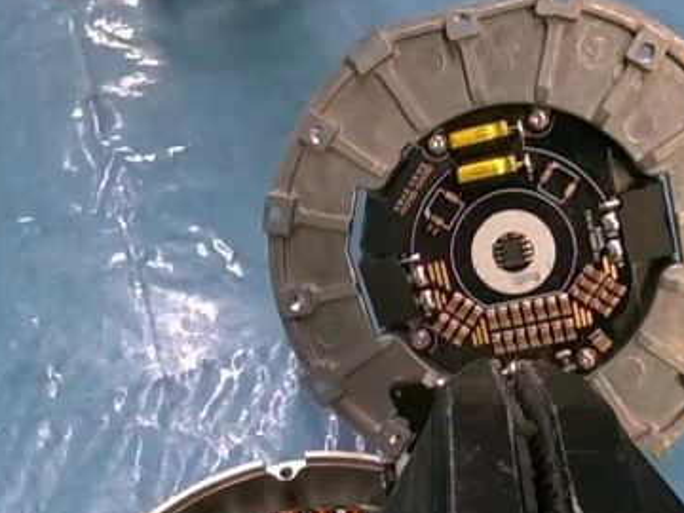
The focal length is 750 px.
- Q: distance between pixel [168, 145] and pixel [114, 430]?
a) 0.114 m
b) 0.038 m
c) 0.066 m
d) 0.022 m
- a
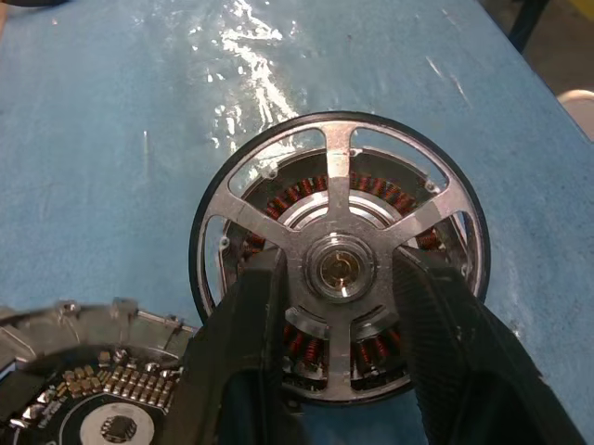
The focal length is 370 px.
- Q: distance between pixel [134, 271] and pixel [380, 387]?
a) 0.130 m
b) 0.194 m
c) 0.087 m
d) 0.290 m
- a
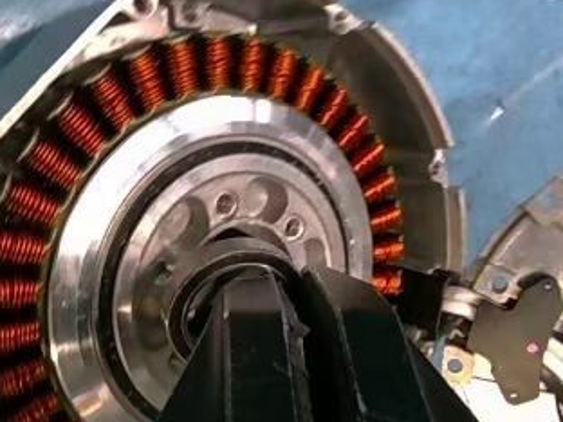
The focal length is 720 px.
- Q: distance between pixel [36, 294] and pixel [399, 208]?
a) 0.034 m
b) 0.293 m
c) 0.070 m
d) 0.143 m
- c
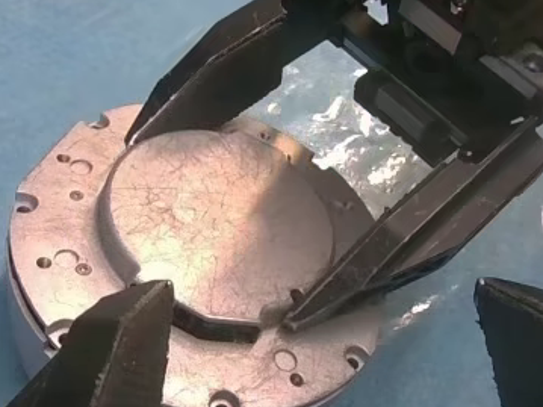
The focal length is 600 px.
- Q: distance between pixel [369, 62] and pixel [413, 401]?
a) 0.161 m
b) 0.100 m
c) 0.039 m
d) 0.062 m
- b
